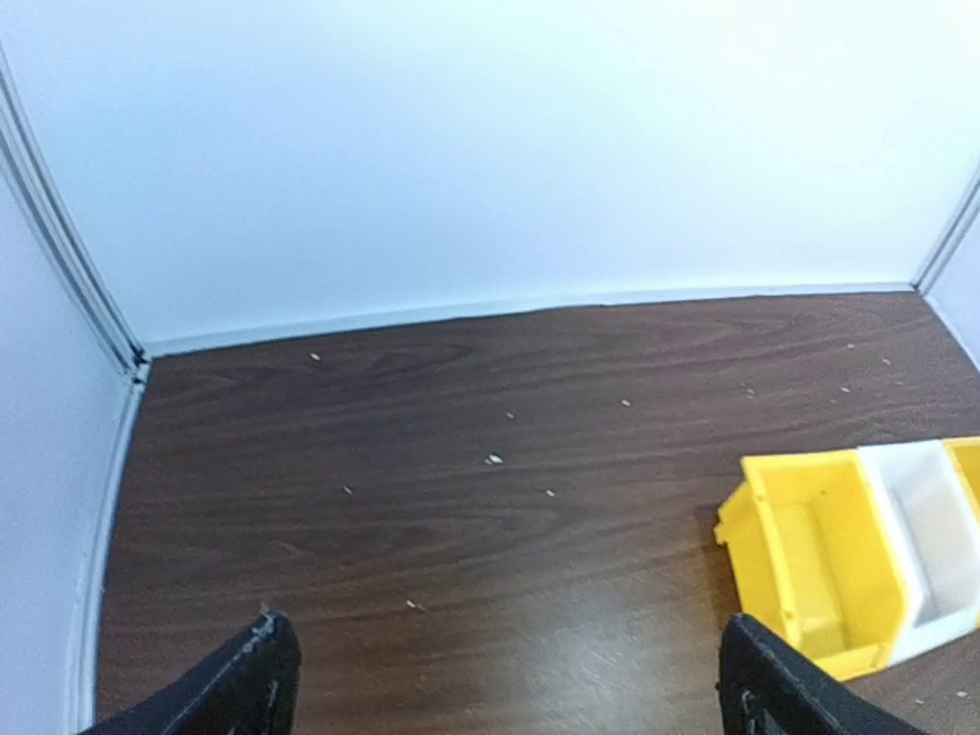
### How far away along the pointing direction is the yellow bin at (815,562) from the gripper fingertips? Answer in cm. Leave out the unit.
21.7

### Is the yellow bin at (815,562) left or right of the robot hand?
right

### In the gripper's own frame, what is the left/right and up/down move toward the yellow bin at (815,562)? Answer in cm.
right 27.0 / down 21.1

